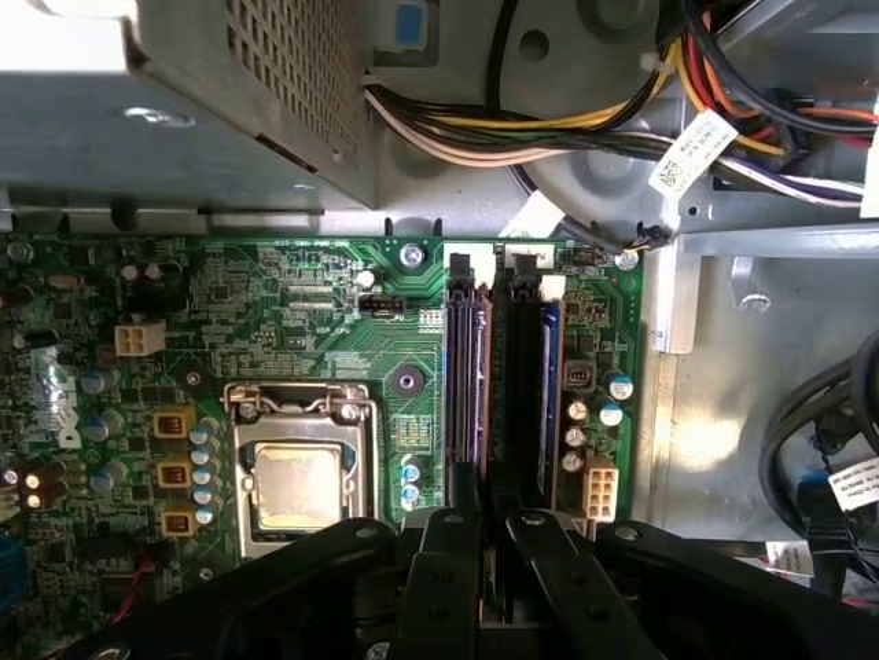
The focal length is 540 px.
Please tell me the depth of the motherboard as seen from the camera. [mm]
191 mm
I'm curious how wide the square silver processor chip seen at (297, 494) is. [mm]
30 mm
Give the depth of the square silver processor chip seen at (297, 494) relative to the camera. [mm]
192 mm
